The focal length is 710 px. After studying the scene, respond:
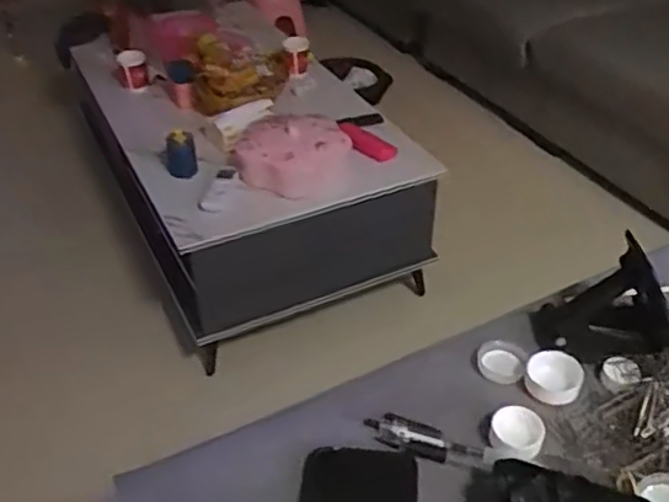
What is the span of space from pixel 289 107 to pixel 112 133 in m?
0.45

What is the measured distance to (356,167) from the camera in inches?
57.82

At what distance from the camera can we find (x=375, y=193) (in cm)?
146.7

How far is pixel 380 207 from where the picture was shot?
1472 mm

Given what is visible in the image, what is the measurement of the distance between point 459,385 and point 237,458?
0.619 feet

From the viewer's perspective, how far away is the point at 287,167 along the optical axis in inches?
54.74

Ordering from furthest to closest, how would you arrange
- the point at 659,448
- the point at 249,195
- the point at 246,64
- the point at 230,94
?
the point at 246,64 > the point at 230,94 > the point at 249,195 > the point at 659,448

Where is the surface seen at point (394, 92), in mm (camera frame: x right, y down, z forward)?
(187, -496, 2228)

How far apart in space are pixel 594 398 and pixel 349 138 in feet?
3.26

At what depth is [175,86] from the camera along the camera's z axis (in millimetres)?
1761

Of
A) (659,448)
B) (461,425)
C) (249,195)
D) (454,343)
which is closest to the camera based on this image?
(659,448)

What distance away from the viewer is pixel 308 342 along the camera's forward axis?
1.77 meters

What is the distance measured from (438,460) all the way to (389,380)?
0.255 ft

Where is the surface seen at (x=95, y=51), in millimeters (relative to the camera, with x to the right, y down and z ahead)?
(-663, -554, 1967)

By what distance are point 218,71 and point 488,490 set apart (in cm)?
131.8

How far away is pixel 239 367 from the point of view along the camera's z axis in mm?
1774

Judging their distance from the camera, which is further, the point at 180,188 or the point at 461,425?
the point at 180,188

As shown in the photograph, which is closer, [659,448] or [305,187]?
[659,448]

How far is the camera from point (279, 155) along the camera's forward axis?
4.598 ft

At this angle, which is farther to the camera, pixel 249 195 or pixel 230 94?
pixel 230 94

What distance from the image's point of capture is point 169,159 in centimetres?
150.8

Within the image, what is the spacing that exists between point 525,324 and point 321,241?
820 mm

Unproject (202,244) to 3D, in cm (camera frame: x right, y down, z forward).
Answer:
(-24.6, -1.3, 131.8)
